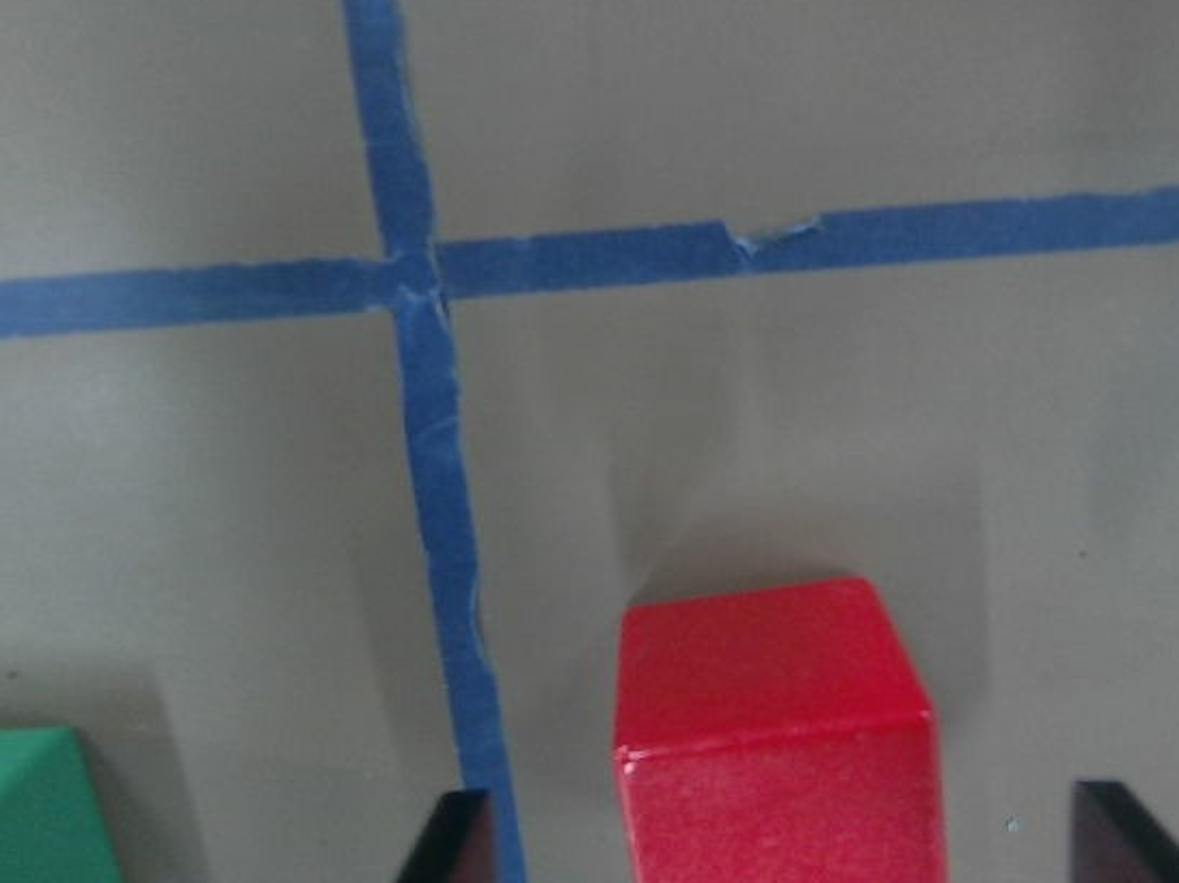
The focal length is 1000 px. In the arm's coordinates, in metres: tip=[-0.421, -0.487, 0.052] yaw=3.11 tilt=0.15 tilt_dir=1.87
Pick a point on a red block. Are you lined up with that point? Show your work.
Red block: at (774, 726)
Going straight down, the gripper lands at: (774, 814)
Offset right in the picture ≈ -0.001 m
Offset up in the picture ≈ 0.017 m
Picture right, in the arm's axes = (cos(yaw), sin(yaw)) = (cos(3.11), sin(3.11)) = (-1.000, 0.032)
Picture up, in the arm's axes = (-sin(yaw), cos(yaw)) = (-0.032, -1.000)
Move = offset right × picture right + offset up × picture up = -0.001 × (-1.000, 0.032) + 0.017 × (-0.032, -1.000) = (0.000, -0.017) m
Target = tip + move = (-0.421, -0.487) + (0.000, -0.017) = (-0.421, -0.504) m
Distance to move = √(0.000² + (-0.017)²) = 0.017 m
Lined up (within 0.02 m)? 0.017 < 0.02, so yes
